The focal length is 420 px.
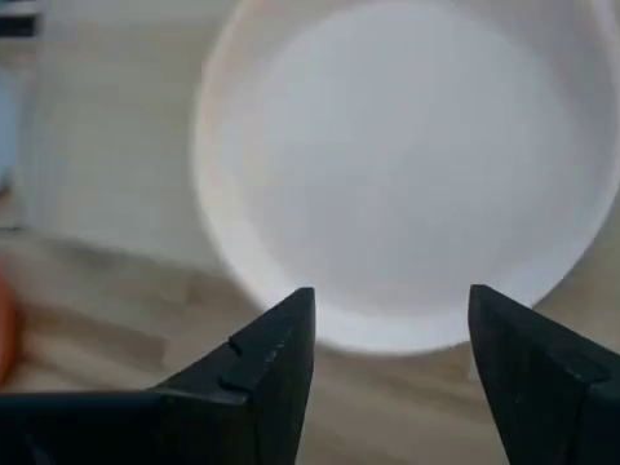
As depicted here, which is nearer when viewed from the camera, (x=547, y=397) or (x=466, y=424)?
(x=547, y=397)

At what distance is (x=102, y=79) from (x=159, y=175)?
8.3cm

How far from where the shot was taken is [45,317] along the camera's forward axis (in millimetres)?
547

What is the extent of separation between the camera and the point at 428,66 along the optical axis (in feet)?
0.613

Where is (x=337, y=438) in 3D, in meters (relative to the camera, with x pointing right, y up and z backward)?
(0.026, -0.187, -0.377)

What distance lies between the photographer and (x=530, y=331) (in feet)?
0.244

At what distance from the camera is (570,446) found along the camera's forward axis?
6.1 centimetres

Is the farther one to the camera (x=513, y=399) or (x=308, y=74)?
(x=308, y=74)

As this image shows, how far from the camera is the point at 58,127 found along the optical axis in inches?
12.35

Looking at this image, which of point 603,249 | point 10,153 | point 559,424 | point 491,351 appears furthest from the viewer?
point 10,153

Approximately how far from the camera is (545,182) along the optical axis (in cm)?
16.4

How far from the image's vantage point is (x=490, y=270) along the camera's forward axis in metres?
0.172

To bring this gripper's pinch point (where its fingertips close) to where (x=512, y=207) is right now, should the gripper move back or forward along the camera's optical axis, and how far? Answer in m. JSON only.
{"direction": "forward", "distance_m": 0.063}

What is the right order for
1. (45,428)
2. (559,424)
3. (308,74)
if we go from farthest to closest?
(308,74), (559,424), (45,428)

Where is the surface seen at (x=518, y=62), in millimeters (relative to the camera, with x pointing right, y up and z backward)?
(89, 72, -170)

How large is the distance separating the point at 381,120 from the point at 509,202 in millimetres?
69

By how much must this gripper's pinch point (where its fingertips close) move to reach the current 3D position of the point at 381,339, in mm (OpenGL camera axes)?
(9, -27, -71)

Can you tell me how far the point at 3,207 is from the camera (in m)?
0.584

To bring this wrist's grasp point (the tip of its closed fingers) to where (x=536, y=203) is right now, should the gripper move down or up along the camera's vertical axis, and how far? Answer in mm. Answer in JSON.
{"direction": "up", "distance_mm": 31}

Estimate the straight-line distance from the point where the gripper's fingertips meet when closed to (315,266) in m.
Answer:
0.098

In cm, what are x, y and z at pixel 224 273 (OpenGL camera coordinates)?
(-4.9, -2.4, -25.2)

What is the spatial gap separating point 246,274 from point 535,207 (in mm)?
134

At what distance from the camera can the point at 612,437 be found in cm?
5.2

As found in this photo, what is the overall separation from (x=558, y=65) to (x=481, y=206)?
65 millimetres

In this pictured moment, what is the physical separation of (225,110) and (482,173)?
132 mm

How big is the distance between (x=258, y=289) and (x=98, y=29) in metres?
0.223

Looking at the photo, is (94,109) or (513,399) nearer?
(513,399)
